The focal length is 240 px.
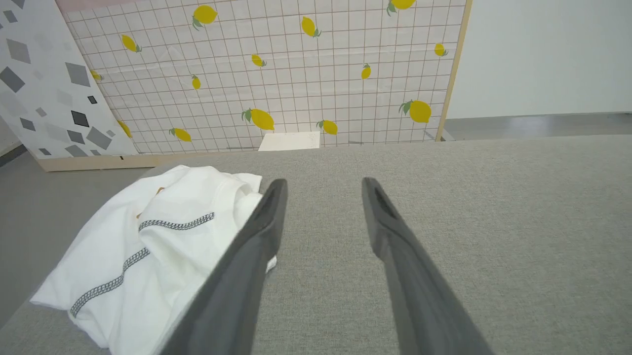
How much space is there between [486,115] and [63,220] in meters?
1.816

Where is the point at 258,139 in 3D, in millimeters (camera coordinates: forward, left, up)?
(985, 228, 117)

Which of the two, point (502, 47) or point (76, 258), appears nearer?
point (76, 258)

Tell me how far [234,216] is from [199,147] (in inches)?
35.87

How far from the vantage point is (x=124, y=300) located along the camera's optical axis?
0.160m

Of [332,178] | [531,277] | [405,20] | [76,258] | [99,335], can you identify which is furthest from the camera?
[405,20]

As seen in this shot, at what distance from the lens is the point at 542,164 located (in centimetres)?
34.3

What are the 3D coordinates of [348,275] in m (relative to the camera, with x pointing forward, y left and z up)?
(0.230, -0.032, -0.102)

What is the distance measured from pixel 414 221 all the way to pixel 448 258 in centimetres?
5.3

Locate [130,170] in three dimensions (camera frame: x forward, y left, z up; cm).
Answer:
(110.3, 85.0, -1.1)

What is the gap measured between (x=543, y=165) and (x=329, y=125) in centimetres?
67.8

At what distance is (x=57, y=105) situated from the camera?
909mm

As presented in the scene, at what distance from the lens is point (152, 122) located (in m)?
0.952

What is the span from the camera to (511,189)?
0.305m

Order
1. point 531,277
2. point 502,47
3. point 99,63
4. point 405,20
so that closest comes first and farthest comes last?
point 531,277 → point 405,20 → point 99,63 → point 502,47

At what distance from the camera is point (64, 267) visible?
182mm

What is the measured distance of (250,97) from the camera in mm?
880

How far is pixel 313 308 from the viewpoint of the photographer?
209 millimetres

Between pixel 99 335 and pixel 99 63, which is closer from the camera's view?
pixel 99 335

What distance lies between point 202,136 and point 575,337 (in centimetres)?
108.0

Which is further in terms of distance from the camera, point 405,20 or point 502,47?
point 502,47

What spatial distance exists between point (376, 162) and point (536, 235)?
0.681 feet

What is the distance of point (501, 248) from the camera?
0.238 m
